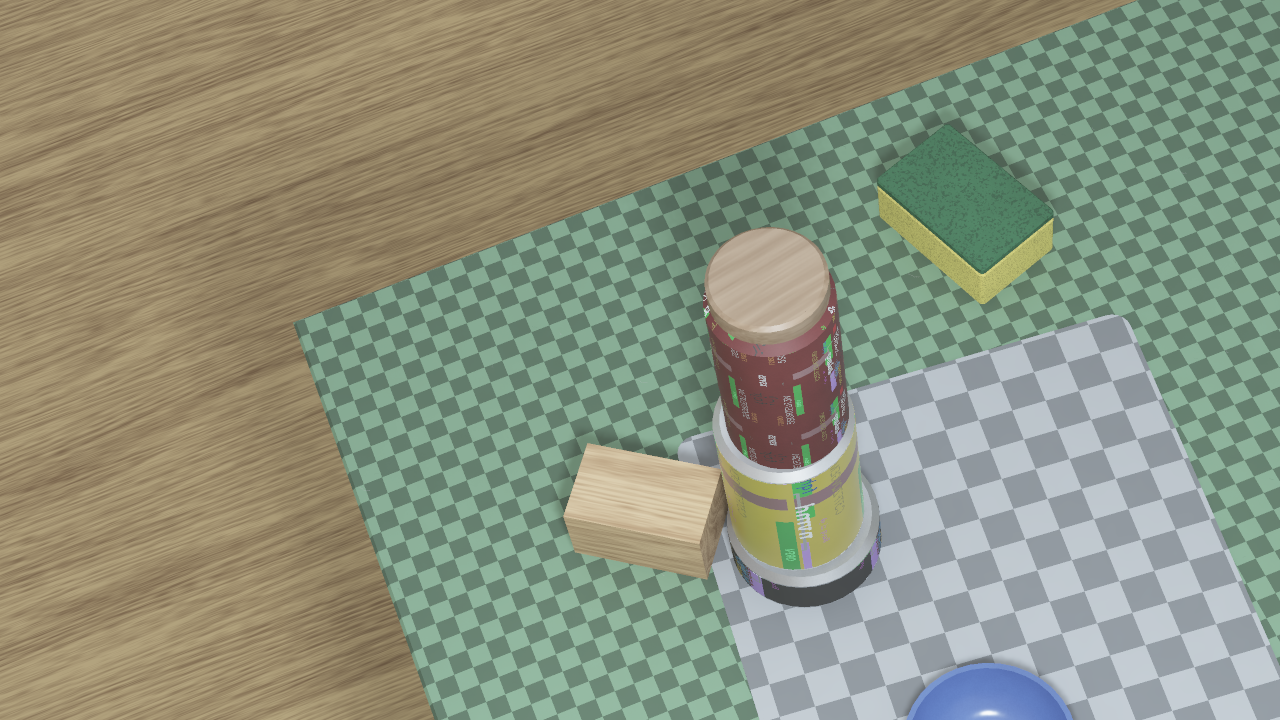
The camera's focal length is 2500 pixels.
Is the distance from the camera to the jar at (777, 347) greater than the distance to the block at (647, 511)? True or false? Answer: False
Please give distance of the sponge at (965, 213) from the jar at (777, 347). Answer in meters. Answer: Around 0.33 meters
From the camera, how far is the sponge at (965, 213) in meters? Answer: Around 1.47 meters
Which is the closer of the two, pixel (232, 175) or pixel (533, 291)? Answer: Pixel (533, 291)
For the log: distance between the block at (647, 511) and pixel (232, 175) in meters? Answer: Around 1.10 meters
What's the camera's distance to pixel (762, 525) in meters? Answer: Around 1.33 meters
